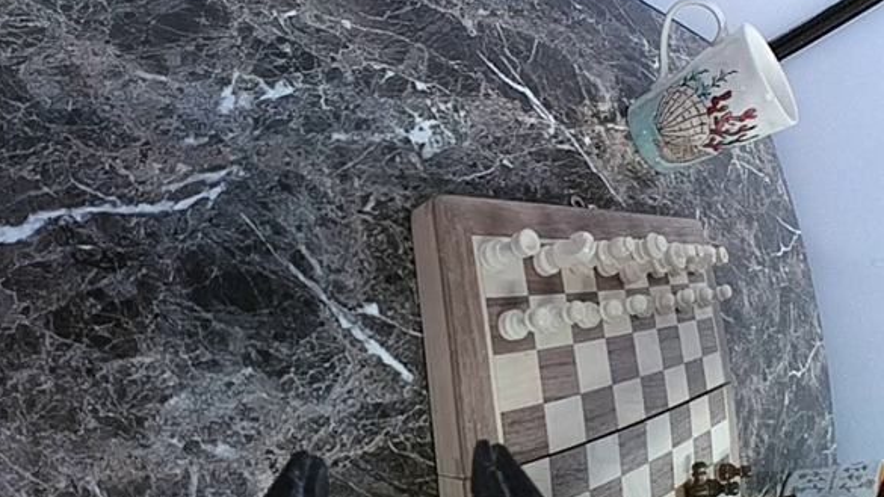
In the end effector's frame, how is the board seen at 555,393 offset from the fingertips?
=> 8.7 centimeters to the right, then 11.6 centimeters down, then 13.0 centimeters forward.
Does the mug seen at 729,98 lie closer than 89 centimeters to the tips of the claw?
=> Yes.
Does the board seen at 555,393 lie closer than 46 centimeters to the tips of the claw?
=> Yes.
